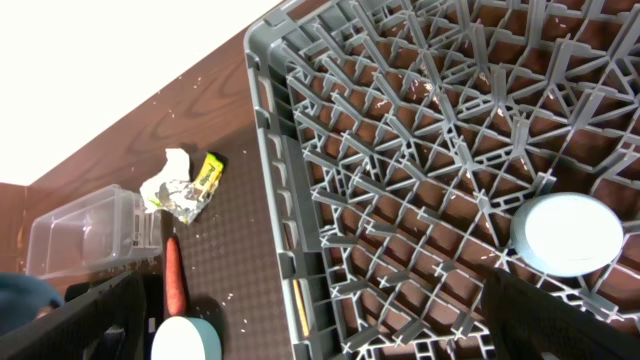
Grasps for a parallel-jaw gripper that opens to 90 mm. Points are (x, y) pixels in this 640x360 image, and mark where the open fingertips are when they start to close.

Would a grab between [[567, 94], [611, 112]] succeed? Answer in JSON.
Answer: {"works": true}

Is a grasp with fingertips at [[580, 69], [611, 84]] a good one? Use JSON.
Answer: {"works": false, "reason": "misses"}

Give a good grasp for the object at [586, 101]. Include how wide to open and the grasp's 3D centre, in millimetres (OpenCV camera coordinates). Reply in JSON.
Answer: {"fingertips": [[575, 89], [612, 108]], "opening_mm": 35, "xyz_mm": [264, -76, 307]}

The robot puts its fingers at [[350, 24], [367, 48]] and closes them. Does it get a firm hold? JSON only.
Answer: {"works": false, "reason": "misses"}

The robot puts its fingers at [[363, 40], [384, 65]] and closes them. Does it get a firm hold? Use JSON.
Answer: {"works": true}

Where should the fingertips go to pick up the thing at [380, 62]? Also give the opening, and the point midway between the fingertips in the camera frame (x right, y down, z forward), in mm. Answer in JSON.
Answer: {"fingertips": [[365, 62], [387, 47]], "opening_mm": 32, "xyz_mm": [77, -161, 422]}

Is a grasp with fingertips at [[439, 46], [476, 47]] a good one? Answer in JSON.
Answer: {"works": false, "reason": "finger_hits_object"}

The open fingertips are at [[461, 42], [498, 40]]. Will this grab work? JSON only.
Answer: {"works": true}

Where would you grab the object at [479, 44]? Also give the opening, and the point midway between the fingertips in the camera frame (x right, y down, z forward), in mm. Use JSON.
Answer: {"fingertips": [[461, 36], [498, 46]], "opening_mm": 40, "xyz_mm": [172, -145, 340]}

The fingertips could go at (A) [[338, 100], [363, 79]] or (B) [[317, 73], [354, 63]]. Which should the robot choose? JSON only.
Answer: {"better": "B", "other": "misses"}

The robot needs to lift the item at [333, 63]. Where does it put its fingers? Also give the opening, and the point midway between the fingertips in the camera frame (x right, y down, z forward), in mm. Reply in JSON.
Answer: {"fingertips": [[329, 82], [347, 63]], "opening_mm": 35, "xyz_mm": [31, -148, 455]}

